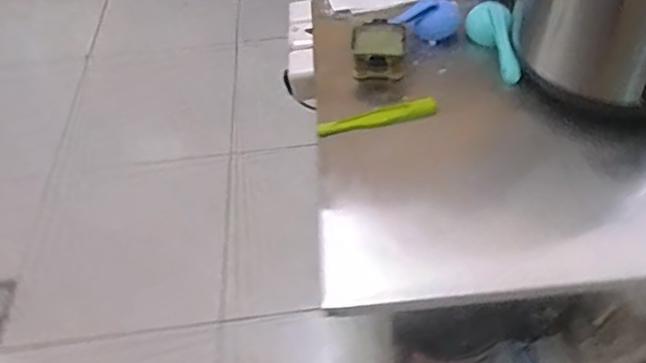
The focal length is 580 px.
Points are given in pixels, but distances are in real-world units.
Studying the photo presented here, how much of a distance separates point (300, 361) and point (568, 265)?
0.87m

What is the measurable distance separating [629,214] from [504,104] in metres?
0.30

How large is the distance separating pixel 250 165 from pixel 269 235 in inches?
14.42

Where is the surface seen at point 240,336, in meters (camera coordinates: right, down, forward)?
(-0.229, 0.436, 1.746)

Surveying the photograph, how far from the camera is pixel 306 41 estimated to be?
1.20 metres

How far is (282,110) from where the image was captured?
7.369ft

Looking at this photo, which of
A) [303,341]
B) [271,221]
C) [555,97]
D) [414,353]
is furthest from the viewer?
[271,221]

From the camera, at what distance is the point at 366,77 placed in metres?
1.12

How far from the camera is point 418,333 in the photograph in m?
1.20

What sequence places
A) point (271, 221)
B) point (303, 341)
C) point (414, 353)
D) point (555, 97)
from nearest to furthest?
point (555, 97) < point (414, 353) < point (303, 341) < point (271, 221)

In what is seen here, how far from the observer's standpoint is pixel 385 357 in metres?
1.28

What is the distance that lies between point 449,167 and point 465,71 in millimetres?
196

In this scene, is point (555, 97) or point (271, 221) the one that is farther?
point (271, 221)

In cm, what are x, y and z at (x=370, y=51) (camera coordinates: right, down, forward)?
(8.9, -24.5, 106.3)

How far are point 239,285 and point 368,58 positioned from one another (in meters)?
1.07

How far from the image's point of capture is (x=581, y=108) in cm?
102.0

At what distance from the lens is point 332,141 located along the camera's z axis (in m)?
1.04

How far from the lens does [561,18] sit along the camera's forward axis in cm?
93.9

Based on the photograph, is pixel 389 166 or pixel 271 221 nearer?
pixel 389 166

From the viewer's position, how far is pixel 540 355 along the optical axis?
4.430ft

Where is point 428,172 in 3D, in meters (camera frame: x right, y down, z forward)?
(0.200, -0.019, 1.085)

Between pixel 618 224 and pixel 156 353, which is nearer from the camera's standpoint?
pixel 618 224

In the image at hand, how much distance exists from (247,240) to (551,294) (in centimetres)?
134.4
